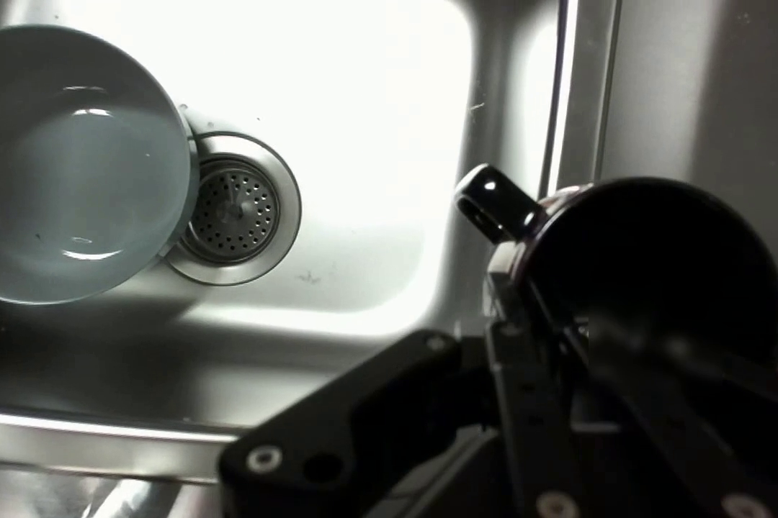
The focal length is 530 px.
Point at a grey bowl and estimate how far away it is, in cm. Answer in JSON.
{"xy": [70, 173], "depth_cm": 39.8}
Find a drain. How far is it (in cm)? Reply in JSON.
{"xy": [233, 213], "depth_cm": 41.3}
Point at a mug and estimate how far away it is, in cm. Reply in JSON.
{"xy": [658, 252], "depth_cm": 19.3}
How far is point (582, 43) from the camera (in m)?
0.283
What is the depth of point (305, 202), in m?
0.416
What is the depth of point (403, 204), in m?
0.420
